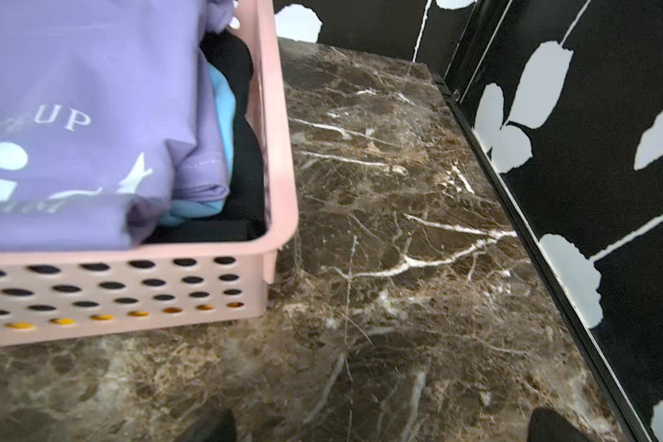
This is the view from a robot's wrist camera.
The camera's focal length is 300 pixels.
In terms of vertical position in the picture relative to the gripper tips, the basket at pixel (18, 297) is further up.
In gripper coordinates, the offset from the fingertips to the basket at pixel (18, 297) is 14.0cm to the left, 1.9cm up and 3.3cm forward.
